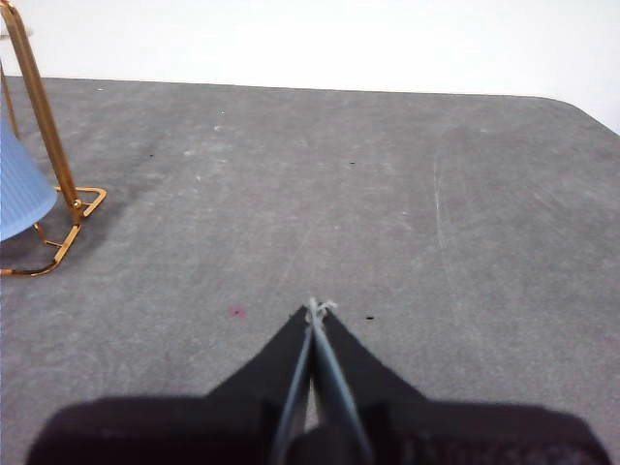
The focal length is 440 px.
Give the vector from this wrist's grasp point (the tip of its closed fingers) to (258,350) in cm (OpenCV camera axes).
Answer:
(-3.6, 4.7, 13.2)

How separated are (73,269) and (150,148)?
214 mm

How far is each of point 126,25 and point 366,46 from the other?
0.367m

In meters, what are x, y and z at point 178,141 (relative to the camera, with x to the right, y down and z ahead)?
(-0.163, -0.105, 0.513)

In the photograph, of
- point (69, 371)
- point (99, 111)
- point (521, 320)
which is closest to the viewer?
point (69, 371)

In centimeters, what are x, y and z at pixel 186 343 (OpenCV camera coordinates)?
(-8.0, 6.9, 26.7)

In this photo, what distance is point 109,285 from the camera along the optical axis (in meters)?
0.307

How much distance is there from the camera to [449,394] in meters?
0.246

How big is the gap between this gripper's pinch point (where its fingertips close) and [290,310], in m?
0.164

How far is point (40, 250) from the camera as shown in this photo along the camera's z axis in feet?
1.100

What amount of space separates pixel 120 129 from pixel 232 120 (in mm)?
136

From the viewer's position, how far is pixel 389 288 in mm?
317

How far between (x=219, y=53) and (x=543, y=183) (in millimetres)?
509

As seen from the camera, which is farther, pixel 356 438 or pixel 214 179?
pixel 214 179

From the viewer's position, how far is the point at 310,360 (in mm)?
113

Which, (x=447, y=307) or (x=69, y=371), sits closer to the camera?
(x=69, y=371)

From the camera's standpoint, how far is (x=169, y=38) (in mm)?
676

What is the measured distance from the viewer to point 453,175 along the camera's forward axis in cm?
47.2

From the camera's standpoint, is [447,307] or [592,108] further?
[592,108]

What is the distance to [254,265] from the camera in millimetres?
332

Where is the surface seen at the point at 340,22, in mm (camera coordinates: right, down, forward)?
(35, -318, 669)

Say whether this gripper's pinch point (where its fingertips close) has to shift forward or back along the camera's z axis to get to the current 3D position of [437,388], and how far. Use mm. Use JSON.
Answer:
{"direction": "forward", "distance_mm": 115}

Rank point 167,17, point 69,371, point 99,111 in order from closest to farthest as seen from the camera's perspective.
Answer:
point 69,371 → point 99,111 → point 167,17

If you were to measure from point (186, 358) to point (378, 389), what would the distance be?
7.94 inches

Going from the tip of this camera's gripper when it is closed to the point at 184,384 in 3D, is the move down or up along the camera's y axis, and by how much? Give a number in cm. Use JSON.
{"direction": "down", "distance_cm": 5.9}

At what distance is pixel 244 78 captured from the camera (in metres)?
0.714

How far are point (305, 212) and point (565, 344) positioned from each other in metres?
0.224
